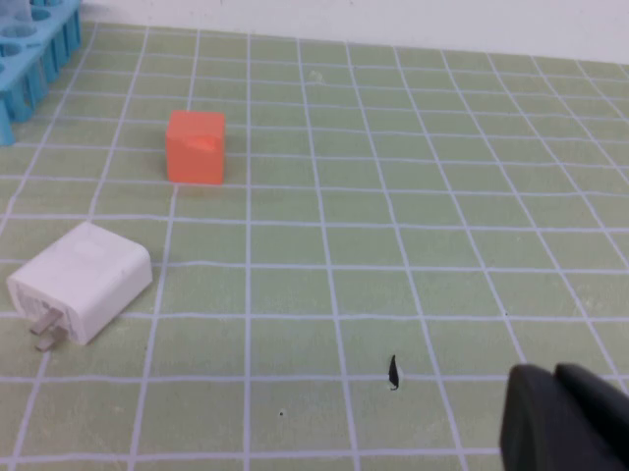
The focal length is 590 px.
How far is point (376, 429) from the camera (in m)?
0.280
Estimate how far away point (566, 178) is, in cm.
46.9
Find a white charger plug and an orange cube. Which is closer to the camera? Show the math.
White charger plug: pixel (81, 281), depth ≈ 29.1 cm
Orange cube: pixel (196, 146), depth ≈ 38.9 cm
Compare the depths: 29.1 < 38.9
Closer: white charger plug
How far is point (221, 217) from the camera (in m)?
0.386
